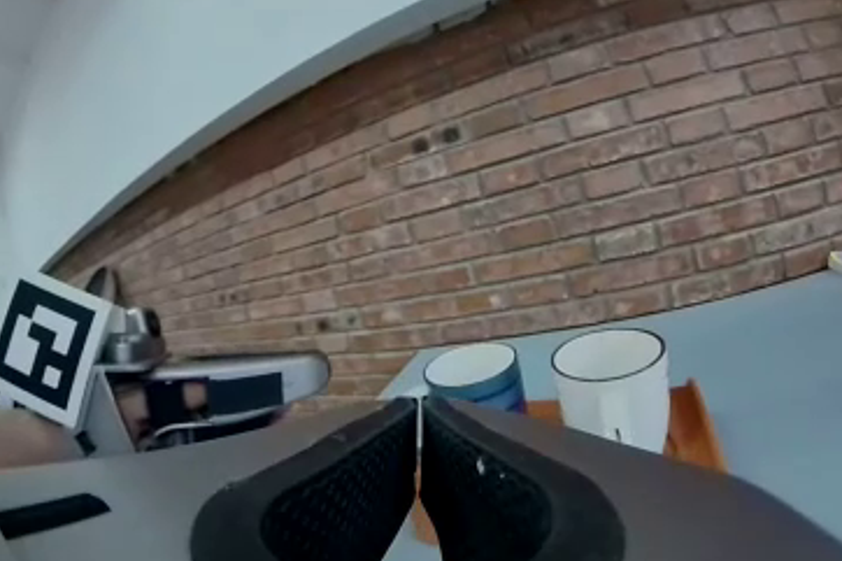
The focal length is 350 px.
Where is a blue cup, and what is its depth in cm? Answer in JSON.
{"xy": [480, 378], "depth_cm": 23.8}
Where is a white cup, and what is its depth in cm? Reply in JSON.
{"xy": [608, 385], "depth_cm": 18.1}
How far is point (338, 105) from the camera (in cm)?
79.5
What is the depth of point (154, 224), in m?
1.18
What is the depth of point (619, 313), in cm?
60.7
